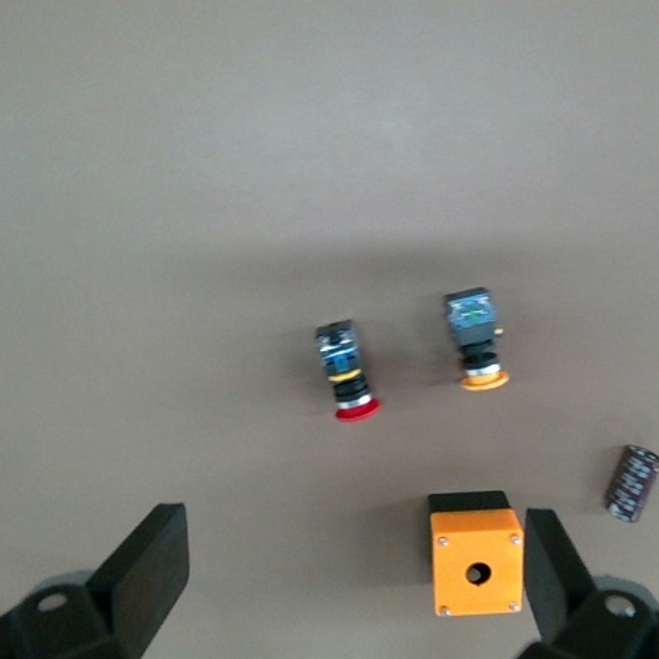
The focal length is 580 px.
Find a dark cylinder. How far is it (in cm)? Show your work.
Position in the image: (632, 482)
Edges: (616, 518), (645, 448)
Span in pixels = sqrt((645 - 616)^2 + (518 - 448)^2) = 76 px
Real span: about 6.8 cm
Depth = focal length * real span / span in pixels = 580 * 6.8 / 76 = 51.9 cm
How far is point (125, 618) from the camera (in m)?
0.117
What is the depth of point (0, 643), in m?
0.101
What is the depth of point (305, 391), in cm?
49.5
